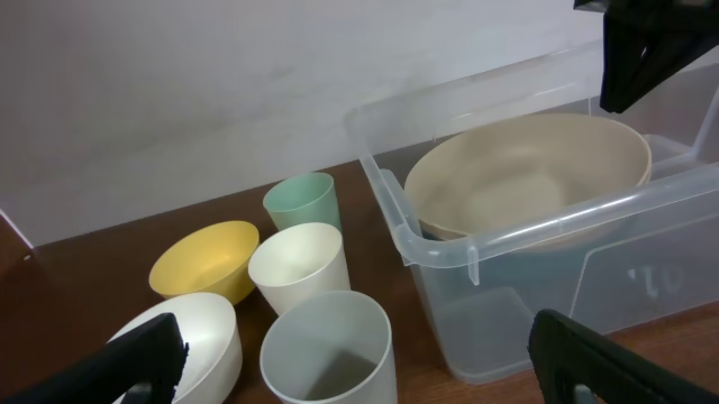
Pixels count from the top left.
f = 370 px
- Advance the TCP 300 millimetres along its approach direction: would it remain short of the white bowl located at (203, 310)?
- no
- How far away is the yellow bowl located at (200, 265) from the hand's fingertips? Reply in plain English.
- Straight-line range from the fingertips to the yellow bowl located at (200, 265): 386 millimetres.
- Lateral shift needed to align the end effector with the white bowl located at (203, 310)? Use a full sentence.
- The lateral offset of the white bowl located at (203, 310) from the gripper fingertips is 141 millimetres to the left.
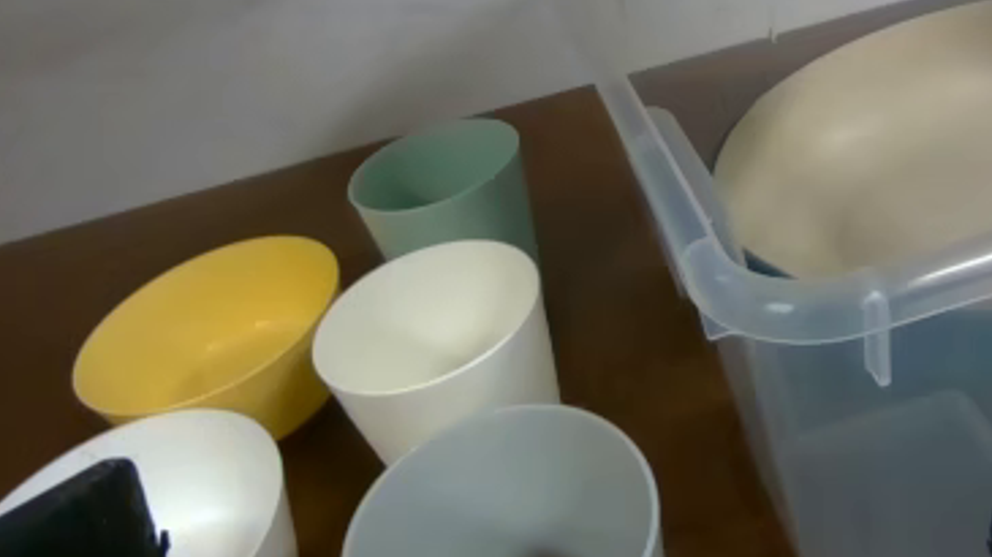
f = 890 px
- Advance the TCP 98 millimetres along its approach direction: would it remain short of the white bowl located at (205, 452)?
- yes
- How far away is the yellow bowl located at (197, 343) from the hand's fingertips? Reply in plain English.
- Straight-line range from the fingertips to the yellow bowl located at (197, 343): 386 millimetres.
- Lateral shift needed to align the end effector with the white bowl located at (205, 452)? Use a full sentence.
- The lateral offset of the white bowl located at (205, 452) from the gripper fingertips is 141 millimetres to the left.
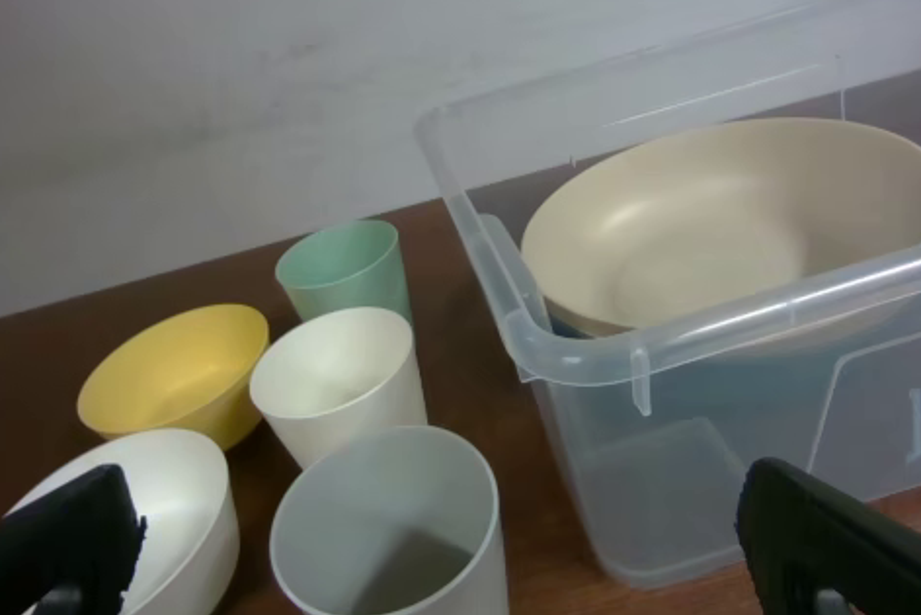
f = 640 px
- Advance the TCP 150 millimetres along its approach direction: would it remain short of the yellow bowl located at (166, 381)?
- yes
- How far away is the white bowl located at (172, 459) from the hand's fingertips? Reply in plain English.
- Straight-line range from the fingertips to the white bowl located at (172, 459): 277 millimetres.
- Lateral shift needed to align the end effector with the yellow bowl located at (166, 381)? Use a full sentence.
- The lateral offset of the yellow bowl located at (166, 381) from the gripper fingertips is 190 millimetres to the left.
